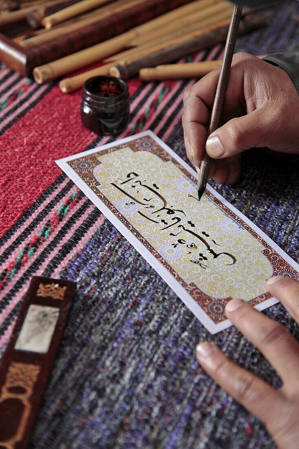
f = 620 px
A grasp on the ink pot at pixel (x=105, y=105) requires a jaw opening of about 4 centimetres.
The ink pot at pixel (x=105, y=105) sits 54 centimetres from the camera.
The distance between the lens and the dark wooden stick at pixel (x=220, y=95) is 48 centimetres.
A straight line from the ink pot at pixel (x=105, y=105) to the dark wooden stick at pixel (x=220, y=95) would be 11 centimetres long.
